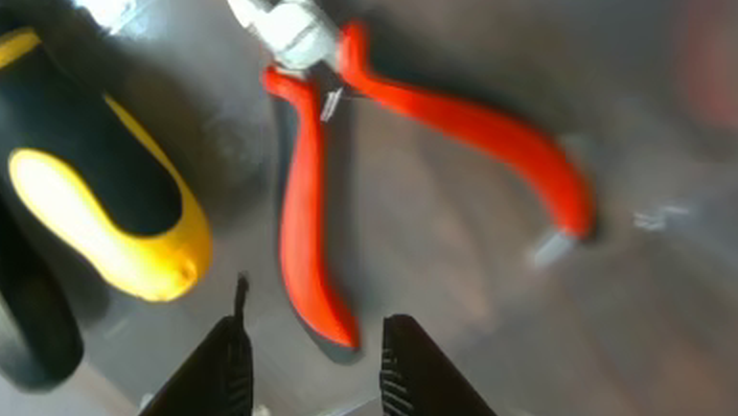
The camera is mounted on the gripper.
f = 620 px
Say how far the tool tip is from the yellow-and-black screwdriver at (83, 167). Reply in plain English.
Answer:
Distance is 70 mm.
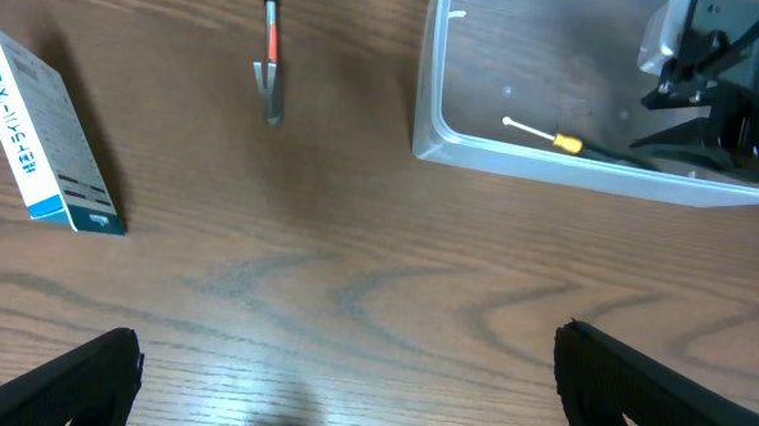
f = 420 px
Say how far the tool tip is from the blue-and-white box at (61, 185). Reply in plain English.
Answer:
Distance is 249 mm.
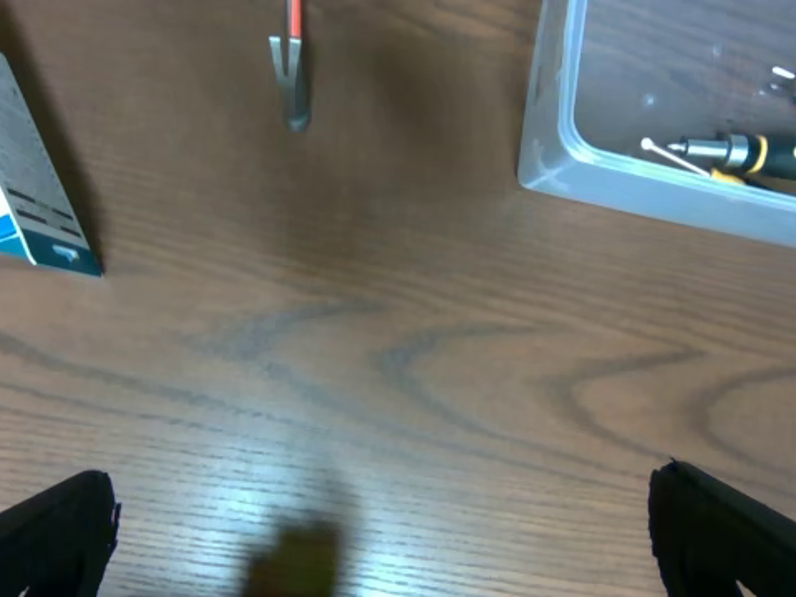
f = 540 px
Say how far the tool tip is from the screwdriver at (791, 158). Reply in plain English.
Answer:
Distance is 391 mm.
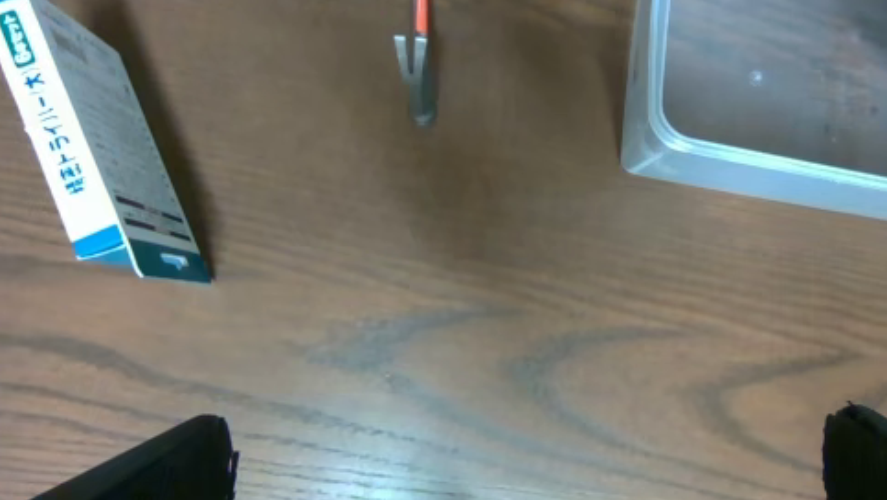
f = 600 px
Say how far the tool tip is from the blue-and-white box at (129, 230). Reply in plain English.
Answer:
Distance is 244 mm.
